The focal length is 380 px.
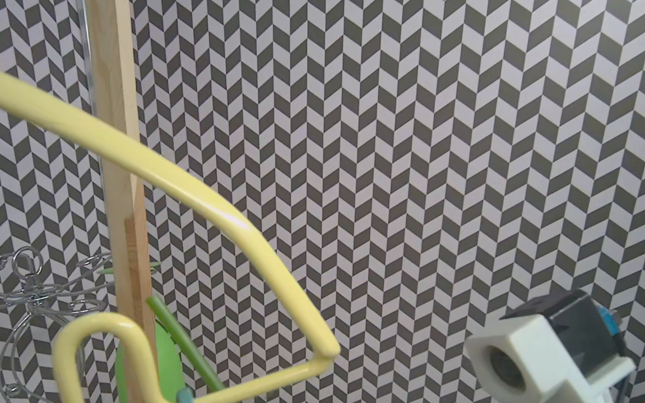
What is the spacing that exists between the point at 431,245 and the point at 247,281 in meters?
0.290

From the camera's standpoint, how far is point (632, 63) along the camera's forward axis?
52.5 cm

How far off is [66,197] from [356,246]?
440mm

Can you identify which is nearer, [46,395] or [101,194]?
[46,395]

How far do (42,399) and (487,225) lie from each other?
2.191 ft

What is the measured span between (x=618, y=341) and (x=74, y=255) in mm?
619

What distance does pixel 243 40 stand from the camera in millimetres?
578

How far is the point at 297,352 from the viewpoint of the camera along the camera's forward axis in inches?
23.81

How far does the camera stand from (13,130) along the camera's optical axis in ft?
1.486

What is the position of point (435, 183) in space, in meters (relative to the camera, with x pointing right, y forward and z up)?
(0.152, 0.558, 0.018)

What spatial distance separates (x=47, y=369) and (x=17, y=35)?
1.372 feet

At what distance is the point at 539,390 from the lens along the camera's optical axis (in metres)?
0.147

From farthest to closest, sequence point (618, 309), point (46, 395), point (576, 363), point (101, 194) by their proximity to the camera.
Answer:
point (101, 194)
point (618, 309)
point (46, 395)
point (576, 363)

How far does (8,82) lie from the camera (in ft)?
0.291

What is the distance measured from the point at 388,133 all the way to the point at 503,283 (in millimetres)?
253

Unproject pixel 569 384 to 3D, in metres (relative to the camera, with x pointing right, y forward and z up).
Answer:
(0.094, 0.149, -0.067)

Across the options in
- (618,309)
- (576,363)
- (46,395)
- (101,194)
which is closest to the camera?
(576,363)

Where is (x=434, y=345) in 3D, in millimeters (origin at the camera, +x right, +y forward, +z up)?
(169, 573, -208)

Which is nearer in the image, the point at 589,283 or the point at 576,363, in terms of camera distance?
the point at 576,363

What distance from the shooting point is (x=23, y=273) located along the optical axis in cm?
44.5

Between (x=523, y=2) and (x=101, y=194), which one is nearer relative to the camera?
(x=523, y=2)

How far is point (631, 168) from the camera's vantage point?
0.530 meters

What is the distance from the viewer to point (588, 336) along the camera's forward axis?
0.520 ft
